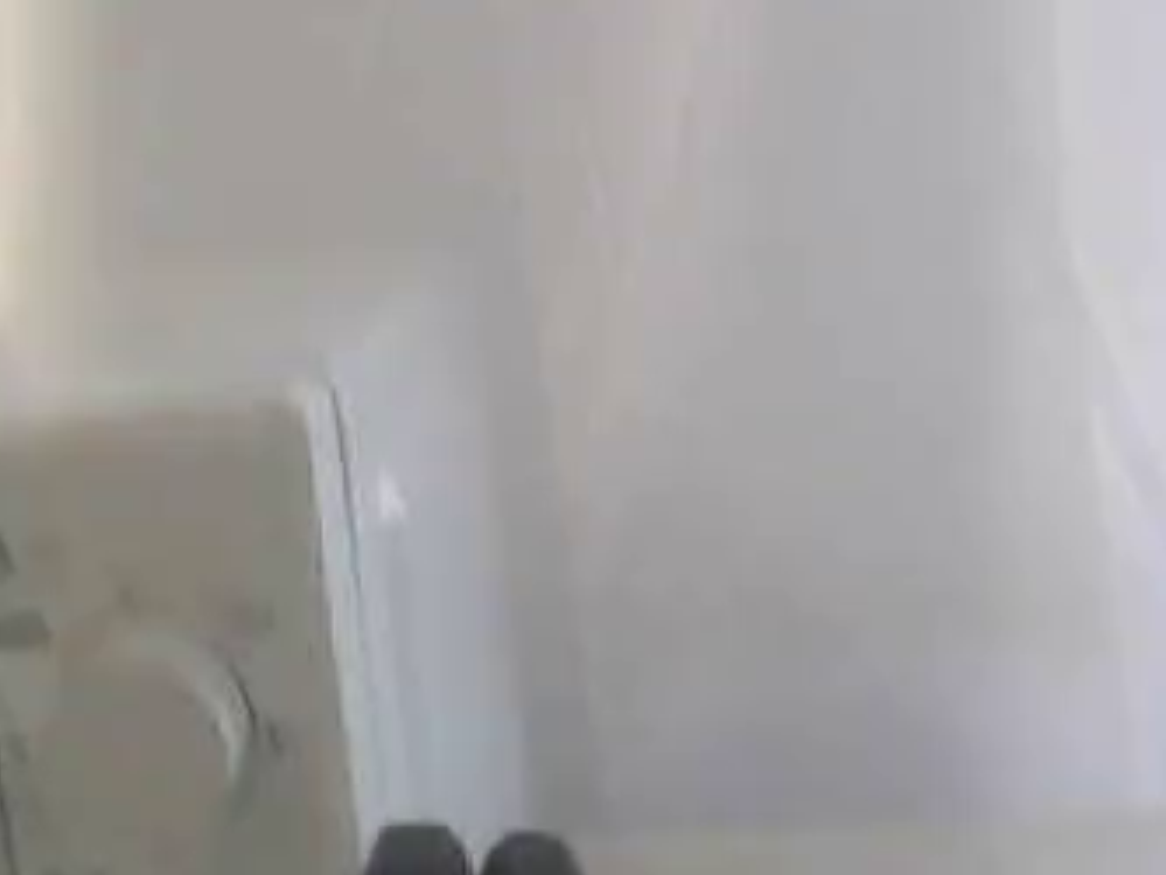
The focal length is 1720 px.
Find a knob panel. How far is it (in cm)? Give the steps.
Location: (134, 505)
Edge pixels: (10, 822), (350, 781)
Size in pixels = sqrt((350 - 10)^2 + (822 - 781)^2) = 342 px
Actual size ≈ 7.7 cm
Distance = focal length * actual size / size in pixels = 1720 * 7.7 / 342 = 38.7 cm
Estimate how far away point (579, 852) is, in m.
0.80
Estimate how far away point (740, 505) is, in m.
0.80
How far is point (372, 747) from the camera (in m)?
0.40
